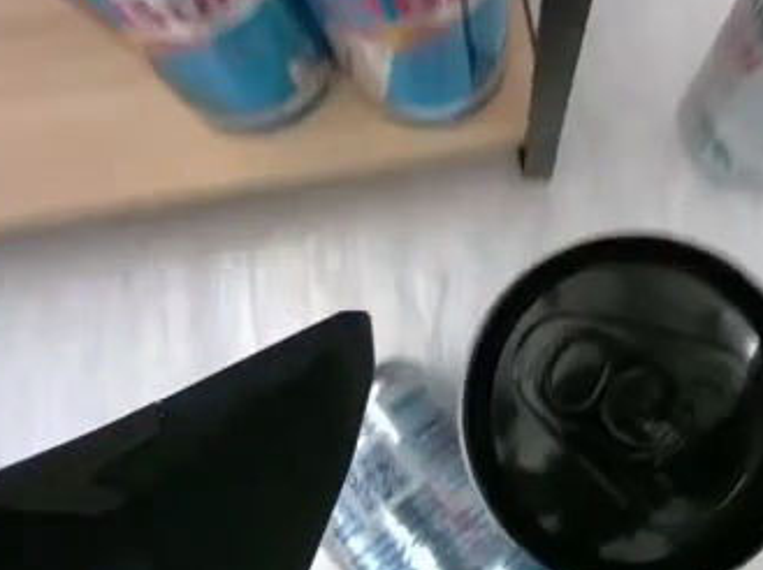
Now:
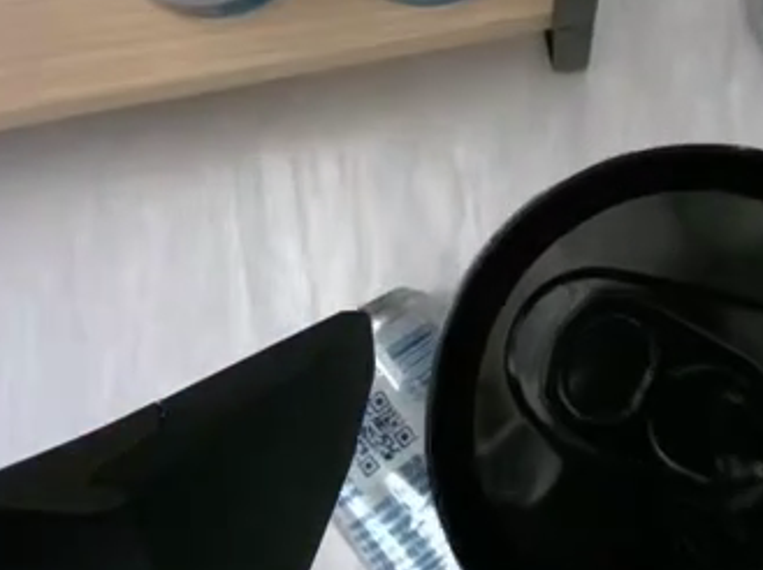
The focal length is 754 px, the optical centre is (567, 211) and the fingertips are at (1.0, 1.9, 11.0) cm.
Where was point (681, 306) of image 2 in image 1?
[624, 334]
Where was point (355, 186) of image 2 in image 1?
[356, 275]
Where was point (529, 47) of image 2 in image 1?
[505, 161]
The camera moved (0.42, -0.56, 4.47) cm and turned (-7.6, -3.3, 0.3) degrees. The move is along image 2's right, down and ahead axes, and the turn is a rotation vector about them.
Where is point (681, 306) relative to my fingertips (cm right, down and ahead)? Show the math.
Same point in image 1: (624, 334)
Lens distortion: small
Corrected for the turn = (624, 334) rotated by (7.6, 3.3, -0.3) degrees = (667, 233)
Shift in y = 233 - 306 = -73 px
Pixels from centre = 233 - 211 = 22 px
Depth = (focal length * move down - pixels from centre * move ahead) / shift = (754 * (-0.56) - 22 * 4.47) / (-73) = (-422.24 - 98.34) / (-73) = -520.58 / (-73) = 7.1 cm
Right of the camera = (x - centre x) * depth / focal length = (681 - 567) * 7.1 / 754 = 1.1 cm
Down from the camera = (y - centre y) * depth / focal length = (306 - 211) * 7.1 / 754 = 0.9 cm
From the fingertips = (right, down, depth) - fingertips = (1.1, 0.9, 7.1) - (1.0, 1.9, 11.0) = (0.1, -1.0, -3.9) cm
Would closing now pinch that exact spot? no
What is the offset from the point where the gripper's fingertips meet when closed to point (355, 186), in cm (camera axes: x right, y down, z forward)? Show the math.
Same point in image 1: (356, 275)
Lens distortion: small
Corrected for the turn = (356, 275) rotated by (7.6, 3.3, -0.3) degrees = (403, 176)
Shift in x = 403 - 355 = 48 px
Pixels from centre = 403 - 567 = -164 px
Depth = (focal length * move right - pixels from centre * move ahead) / shift = (754 * 0.42 - (-164) * 4.47) / 48 = (316.68 - (-733.08)) / 48 = 1049.76 / 48 = 21.9 cm
Right of the camera = (x - centre x) * depth / focal length = (355 - 567) * 21.9 / 754 = -6.2 cm
Down from the camera = (y - centre y) * depth / focal length = (186 - 211) * 21.9 / 754 = -0.7 cm
From the fingertips = (right, down, depth) - fingertips = (-6.2, -0.7, 21.9) - (1.0, 1.9, 11.0) = (-7.2, -2.6, 10.9) cm
Would closing now pinch that exact spot? no
